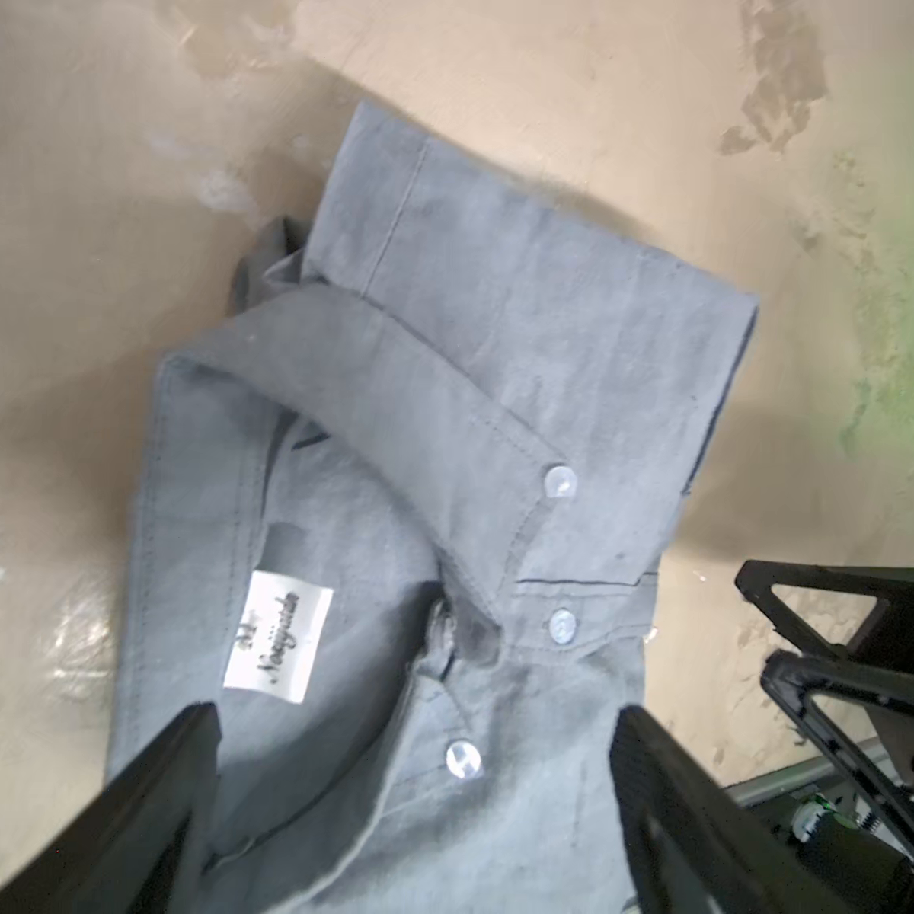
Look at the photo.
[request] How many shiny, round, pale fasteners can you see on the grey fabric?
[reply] Three
[request] Is the gripper lined up with the small white label at <278, 633> to within 1.2 in?
[reply] No.
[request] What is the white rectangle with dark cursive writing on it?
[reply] It is a clothing label sewn inside the grey garment.
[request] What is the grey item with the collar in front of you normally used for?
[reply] Wearing on the upper body
